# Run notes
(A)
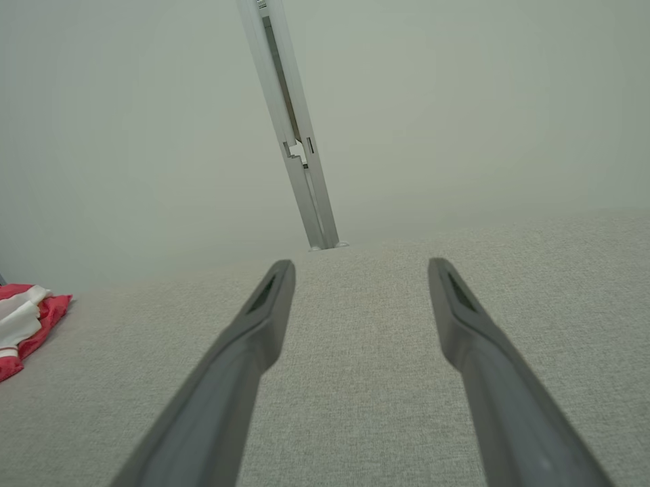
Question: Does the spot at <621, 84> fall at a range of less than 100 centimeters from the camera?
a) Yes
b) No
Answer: a

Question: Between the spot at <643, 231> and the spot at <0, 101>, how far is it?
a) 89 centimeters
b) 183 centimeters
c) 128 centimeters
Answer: c

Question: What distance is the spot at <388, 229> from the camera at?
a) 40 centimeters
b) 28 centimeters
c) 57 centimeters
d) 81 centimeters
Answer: d

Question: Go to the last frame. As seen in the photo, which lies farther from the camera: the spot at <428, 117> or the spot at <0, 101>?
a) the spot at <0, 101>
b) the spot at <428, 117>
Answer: a

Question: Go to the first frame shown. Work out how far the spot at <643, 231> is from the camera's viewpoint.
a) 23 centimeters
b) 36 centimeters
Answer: b

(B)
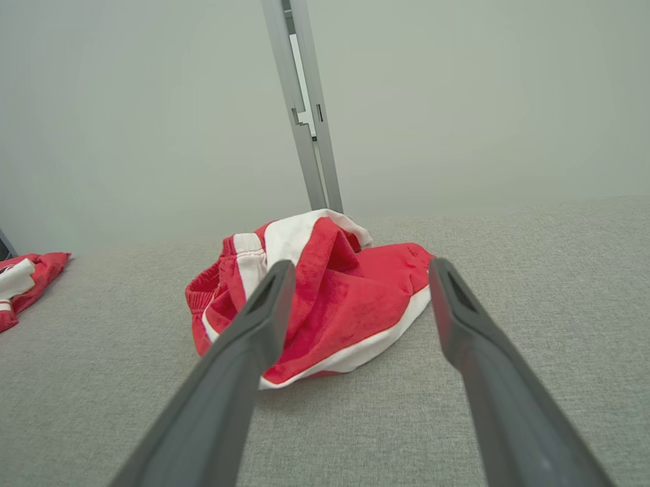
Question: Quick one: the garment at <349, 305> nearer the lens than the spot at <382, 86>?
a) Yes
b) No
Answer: a

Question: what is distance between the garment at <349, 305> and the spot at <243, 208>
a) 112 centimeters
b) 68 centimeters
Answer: b

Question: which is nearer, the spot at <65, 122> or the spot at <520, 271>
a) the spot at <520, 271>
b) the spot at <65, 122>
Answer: a

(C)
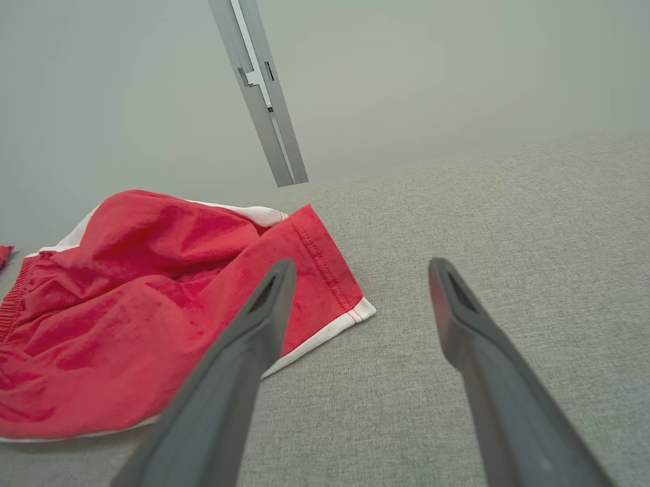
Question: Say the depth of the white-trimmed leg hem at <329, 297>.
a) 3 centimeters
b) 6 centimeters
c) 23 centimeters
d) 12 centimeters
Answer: c

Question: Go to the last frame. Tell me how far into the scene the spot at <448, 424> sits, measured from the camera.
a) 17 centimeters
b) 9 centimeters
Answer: a

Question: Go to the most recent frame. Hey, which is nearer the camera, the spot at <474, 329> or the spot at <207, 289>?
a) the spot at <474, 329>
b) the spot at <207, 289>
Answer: a

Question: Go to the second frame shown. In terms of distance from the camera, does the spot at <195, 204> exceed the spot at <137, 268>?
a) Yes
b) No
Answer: a

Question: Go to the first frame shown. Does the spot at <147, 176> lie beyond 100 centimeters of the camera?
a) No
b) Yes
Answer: a

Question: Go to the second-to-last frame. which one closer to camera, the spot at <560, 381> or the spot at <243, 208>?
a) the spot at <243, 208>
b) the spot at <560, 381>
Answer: b

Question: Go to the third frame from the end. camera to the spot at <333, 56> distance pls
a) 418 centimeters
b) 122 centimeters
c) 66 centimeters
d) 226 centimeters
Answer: c

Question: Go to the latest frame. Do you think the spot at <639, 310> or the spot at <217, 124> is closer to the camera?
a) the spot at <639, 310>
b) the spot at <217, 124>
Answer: a

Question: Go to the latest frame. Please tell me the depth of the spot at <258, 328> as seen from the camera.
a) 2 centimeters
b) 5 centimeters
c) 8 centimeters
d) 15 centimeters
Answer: c

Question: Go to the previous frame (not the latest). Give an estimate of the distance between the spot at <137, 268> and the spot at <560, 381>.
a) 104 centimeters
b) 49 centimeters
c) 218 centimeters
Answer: b

